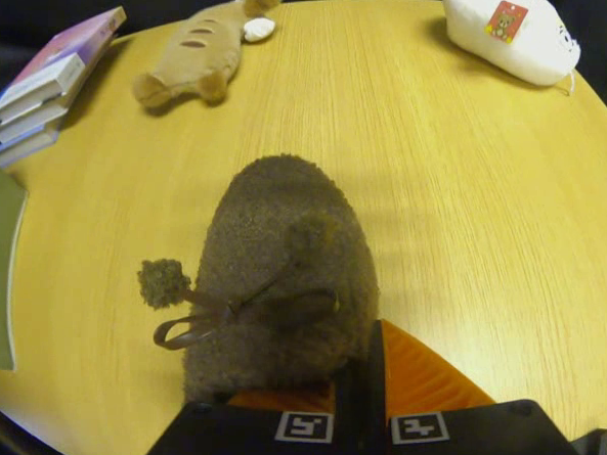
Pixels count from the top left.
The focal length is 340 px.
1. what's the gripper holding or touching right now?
a fuzzy brown slipper with a bow
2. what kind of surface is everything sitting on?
a light wooden table
3. Give the depth of point (365, 60) relative to the camera.
I'd estimate 0.354 m.
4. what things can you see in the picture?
fuzzy brown slipper, tan plush, white plush, stack of books
